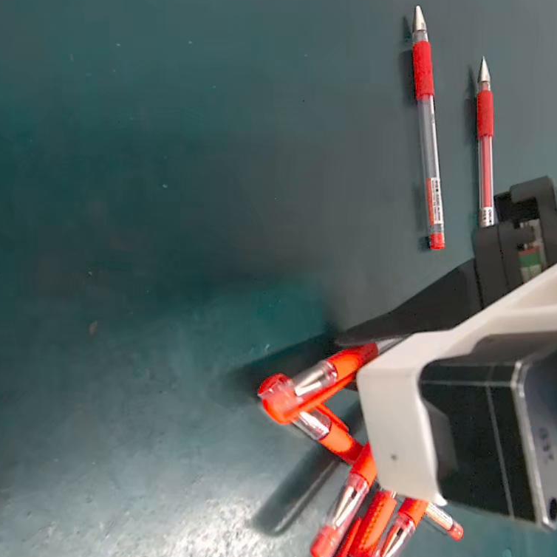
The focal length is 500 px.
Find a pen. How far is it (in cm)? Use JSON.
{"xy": [422, 34], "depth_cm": 29.1}
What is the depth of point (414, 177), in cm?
28.7
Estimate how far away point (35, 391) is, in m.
0.152
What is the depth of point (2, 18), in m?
0.155
